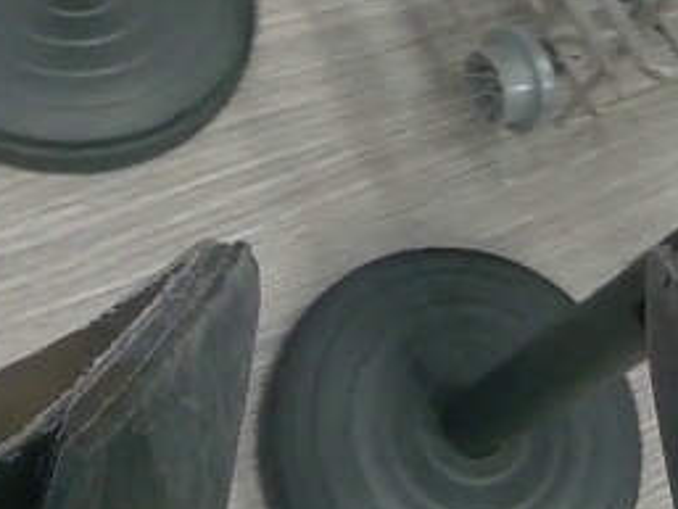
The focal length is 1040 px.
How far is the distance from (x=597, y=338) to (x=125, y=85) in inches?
6.31

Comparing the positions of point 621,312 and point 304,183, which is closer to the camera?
point 621,312

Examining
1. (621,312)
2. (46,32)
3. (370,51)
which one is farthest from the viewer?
(370,51)

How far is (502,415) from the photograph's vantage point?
264 mm

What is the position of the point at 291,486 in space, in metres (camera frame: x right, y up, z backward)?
(-0.011, -0.060, -0.281)

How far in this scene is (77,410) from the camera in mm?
91

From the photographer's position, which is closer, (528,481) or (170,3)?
(528,481)

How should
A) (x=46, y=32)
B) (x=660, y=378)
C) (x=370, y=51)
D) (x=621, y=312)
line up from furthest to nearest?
(x=370, y=51), (x=46, y=32), (x=621, y=312), (x=660, y=378)

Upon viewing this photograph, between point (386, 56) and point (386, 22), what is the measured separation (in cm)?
1.4

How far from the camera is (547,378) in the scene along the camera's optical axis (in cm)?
24.0

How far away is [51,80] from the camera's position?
301 mm

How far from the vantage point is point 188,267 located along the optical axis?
13.5 cm

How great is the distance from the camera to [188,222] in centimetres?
31.2

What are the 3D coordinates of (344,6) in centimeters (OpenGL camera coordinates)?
(0.2, 8.5, -35.0)

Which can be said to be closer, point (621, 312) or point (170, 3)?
point (621, 312)

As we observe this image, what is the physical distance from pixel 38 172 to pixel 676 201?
0.682 ft

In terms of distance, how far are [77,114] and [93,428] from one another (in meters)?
0.226

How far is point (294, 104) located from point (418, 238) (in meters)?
0.059

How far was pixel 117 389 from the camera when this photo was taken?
9.6 cm

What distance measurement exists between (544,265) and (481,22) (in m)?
0.092

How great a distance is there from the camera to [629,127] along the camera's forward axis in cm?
35.9

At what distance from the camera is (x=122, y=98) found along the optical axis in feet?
1.000

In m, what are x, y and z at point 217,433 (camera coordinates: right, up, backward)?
(-0.014, -0.021, -0.131)
